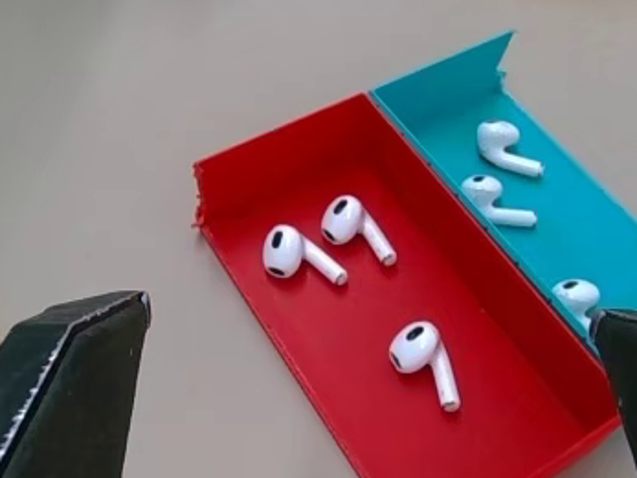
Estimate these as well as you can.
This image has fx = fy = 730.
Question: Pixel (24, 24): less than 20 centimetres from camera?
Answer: Nope.

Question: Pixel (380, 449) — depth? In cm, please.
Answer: Pixel (380, 449) sits about 22.5 centimetres away.

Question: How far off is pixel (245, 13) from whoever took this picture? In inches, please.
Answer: Pixel (245, 13) sits about 13.7 inches away.

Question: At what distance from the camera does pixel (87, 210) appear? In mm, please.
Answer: Maybe 277 millimetres.

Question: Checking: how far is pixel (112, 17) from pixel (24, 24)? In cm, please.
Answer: Straight line: 4.0 centimetres.

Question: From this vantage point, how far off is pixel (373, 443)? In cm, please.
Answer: It's 22.7 centimetres away.

